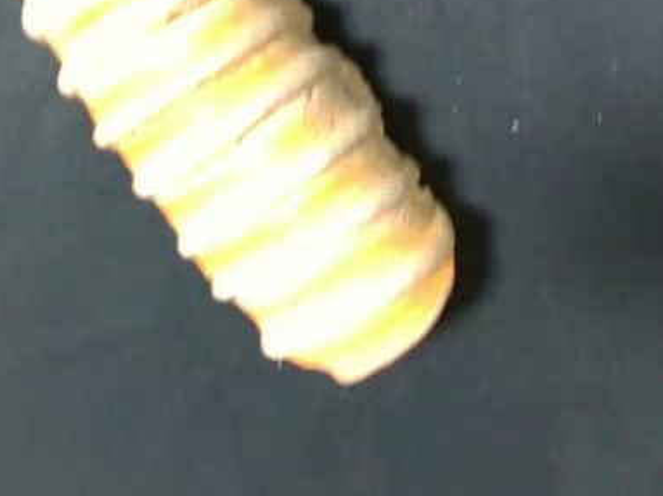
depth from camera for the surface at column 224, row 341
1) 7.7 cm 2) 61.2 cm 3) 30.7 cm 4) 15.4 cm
3
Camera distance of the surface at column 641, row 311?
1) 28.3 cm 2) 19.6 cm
1
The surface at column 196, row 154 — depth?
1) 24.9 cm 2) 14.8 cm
1
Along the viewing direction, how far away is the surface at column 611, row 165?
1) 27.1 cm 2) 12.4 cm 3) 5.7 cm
1
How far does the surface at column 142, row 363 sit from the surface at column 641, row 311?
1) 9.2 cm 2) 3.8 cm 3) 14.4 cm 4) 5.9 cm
3
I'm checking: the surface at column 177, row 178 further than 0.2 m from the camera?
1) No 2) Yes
2
